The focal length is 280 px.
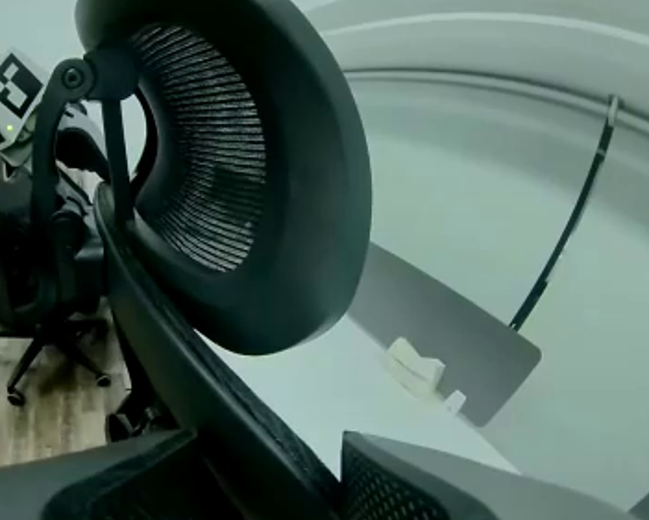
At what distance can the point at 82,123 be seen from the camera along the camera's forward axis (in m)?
0.25

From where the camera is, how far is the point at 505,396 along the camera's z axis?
53.9cm

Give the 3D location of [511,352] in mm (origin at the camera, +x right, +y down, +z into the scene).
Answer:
(415, 186, 550)

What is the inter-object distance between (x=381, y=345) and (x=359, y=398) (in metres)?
0.26

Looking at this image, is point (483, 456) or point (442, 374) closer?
point (483, 456)

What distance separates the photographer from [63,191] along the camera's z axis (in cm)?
23.5

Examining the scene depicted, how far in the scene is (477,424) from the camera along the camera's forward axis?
22.27 inches

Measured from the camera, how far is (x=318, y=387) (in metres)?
0.53

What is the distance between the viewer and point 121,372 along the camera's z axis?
99.7 centimetres

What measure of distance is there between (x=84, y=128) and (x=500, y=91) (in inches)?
47.43

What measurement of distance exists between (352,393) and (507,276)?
0.65 metres

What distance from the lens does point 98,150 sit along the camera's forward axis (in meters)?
0.27

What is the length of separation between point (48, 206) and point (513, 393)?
33.86 inches

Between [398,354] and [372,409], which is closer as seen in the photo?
[372,409]

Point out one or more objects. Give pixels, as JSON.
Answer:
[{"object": "headrest", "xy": [237, 150]}]

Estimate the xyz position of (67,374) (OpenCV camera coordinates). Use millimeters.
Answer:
(-1120, 478, 842)

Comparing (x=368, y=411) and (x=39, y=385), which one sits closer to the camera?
(x=368, y=411)

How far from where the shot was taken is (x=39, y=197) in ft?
0.70
